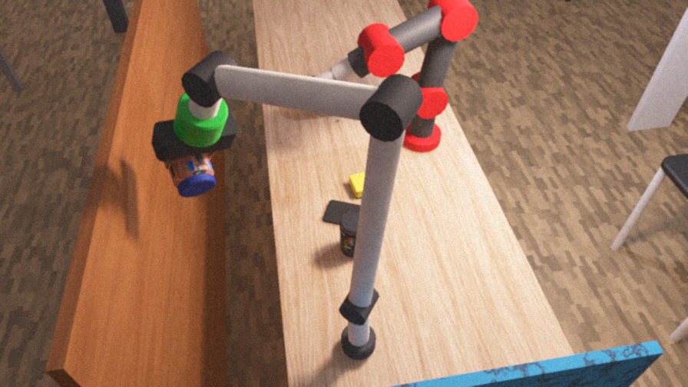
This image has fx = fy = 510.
Can you measure the surface at (x=339, y=97) to the surface at (x=198, y=342)? (Unit: meters) Roughly is fine.
=> 0.9 m
how far away is the surface at (x=339, y=97) from the camera in this shot
(Unit: meters) Roughly is fine.
=> 0.6 m
Please identify which of the surface at (x=679, y=198) and the surface at (x=374, y=340) is nearest the camera.
=> The surface at (x=374, y=340)
Find the depth of the surface at (x=198, y=342). (Unit: meters) Roughly is fine.
=> 1.3 m
Would the surface at (x=329, y=210) be farther from the viewpoint than the surface at (x=659, y=150)? True or false?
=> False
What's the camera's distance to the surface at (x=443, y=273)? (Unit: meters) Roughly is fine.
=> 1.2 m
